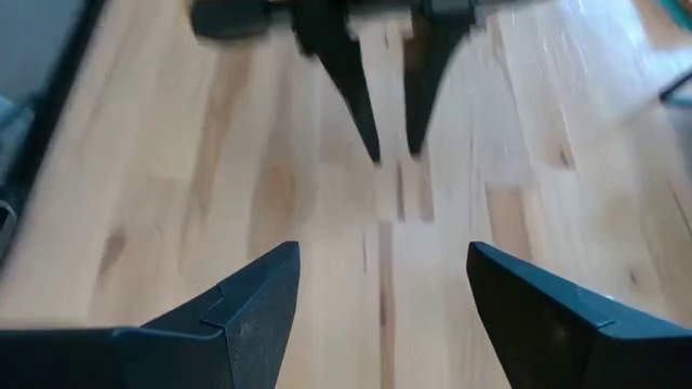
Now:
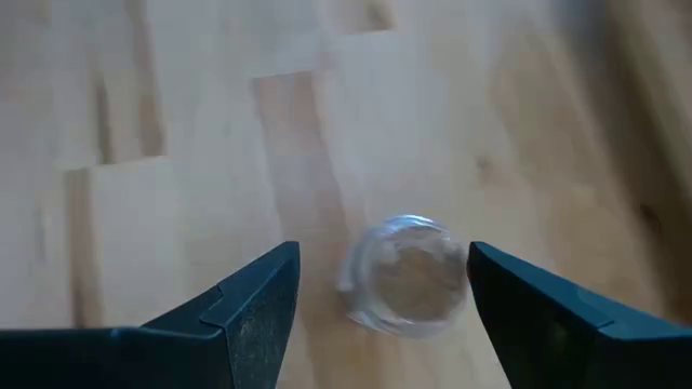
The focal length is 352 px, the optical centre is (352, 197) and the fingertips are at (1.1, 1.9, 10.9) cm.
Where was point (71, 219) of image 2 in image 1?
[381, 252]
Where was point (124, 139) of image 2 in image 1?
[411, 208]
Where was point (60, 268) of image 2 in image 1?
[373, 279]
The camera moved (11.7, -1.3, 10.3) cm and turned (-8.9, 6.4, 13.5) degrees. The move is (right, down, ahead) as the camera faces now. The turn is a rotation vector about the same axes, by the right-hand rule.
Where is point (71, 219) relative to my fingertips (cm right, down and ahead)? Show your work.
In image 1: (381, 252)
Lens distortion: small
With the camera's turn undone = (381, 252) rotated by (8.9, -6.4, -13.5) degrees = (347, 194)
Disparity in x = 347 - 71 = 276 px
Pixels from centre = 347 - 352 = -5 px
Depth = (focal length × move right - pixels from centre × move ahead) / disparity = (352 × 11.7 - (-5) × 10.3) / 276 = (4118.4 - (-51.5)) / 276 = 4169.9 / 276 = 15.1 cm
Right of the camera ≈ -12.2 cm
Down from the camera ≈ 1.0 cm
Offset = (right, down, depth) - fingertips = (-12.2, 1.0, 15.1) - (1.1, 1.9, 10.9) = (-13.3, -0.9, 4.2) cm
If I closed now, would that point be between the fingertips? no
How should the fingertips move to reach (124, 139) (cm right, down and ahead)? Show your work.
In image 1: (411, 208)
Lens distortion: small
With the camera's turn undone = (411, 208) rotated by (8.9, -6.4, -13.5) degrees = (366, 144)
Disparity in x = 366 - 124 = 242 px
Pixels from centre = 366 - 352 = 14 px
Depth = (focal length × move right - pixels from centre × move ahead) / disparity = (352 × 11.7 - 14 × 10.3) / 242 = (4118.4 - 144.2) / 242 = 3974.2 / 242 = 16.4 cm
Right of the camera = (x - centre x) × depth / focal length = (124 - 352) × 16.4 / 352 = -10.6 cm
Down from the camera = (y - centre y) × depth / focal length = (139 - 197) × 16.4 / 352 = -2.7 cm
Offset = (right, down, depth) - fingertips = (-10.6, -2.7, 16.4) - (1.1, 1.9, 10.9) = (-11.7, -4.6, 5.5) cm
If I closed now, would that point be between the fingertips? no
